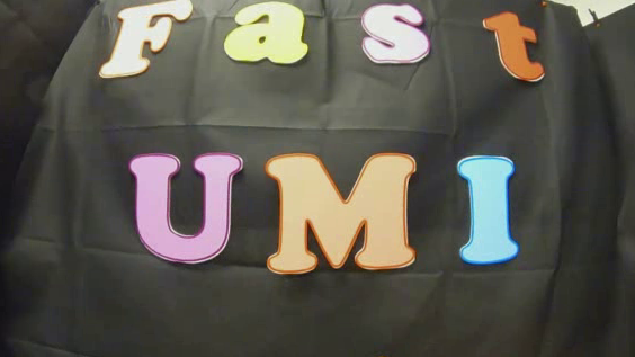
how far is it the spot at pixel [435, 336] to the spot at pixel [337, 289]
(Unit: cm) Around 26.4 centimeters
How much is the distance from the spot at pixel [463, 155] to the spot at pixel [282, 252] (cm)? Around 47.8 centimeters
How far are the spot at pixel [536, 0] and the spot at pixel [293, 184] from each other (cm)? Around 102.0 centimeters
